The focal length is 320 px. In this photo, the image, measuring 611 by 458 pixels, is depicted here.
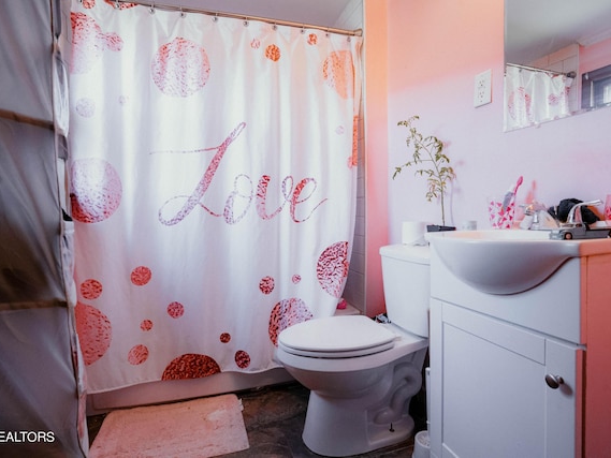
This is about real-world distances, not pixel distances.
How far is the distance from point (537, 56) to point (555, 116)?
230 millimetres

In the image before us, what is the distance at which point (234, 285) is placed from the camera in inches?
62.2

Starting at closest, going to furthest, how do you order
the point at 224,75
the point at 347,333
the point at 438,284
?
the point at 438,284
the point at 347,333
the point at 224,75

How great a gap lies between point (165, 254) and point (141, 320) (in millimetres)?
320

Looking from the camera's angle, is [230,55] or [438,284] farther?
[230,55]

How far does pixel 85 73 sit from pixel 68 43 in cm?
13

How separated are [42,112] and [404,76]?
1545mm

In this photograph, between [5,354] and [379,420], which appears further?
[379,420]

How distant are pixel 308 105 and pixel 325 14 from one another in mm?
842

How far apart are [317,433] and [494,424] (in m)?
0.70

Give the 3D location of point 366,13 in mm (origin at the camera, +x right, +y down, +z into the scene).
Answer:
(334, -1182, 1772)

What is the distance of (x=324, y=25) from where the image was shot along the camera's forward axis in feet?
7.14

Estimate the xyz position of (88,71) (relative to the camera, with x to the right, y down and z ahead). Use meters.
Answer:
(-0.92, -0.67, 1.36)

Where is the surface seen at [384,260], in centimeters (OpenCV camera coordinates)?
(33, 13, 135)

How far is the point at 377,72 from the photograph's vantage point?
180cm

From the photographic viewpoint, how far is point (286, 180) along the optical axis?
163 cm

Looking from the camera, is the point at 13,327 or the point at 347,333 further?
the point at 347,333

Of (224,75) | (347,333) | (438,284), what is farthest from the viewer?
(224,75)

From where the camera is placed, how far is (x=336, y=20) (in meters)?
2.11

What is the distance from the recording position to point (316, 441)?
1.26 metres

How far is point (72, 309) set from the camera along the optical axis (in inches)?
33.4

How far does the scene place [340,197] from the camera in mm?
1705

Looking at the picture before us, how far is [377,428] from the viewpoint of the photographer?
1.32m
